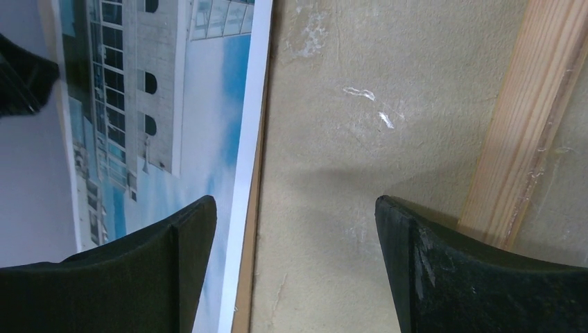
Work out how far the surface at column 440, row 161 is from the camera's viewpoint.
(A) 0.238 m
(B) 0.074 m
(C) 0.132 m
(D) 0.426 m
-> (C)
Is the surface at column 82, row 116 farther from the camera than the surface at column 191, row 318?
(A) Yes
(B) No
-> (A)
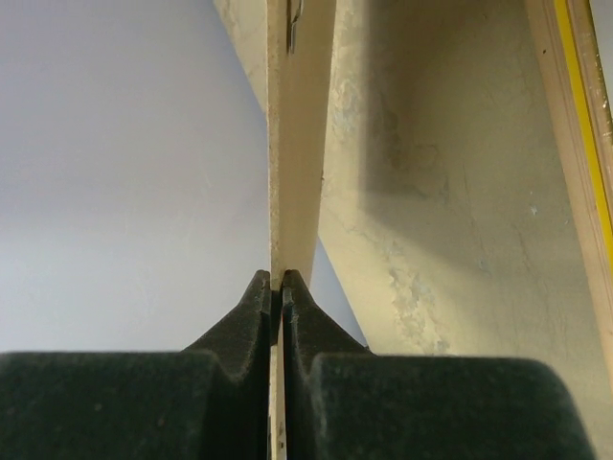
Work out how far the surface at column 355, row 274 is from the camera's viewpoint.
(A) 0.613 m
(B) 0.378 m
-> (A)
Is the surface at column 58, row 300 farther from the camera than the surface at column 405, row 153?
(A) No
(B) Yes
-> (B)
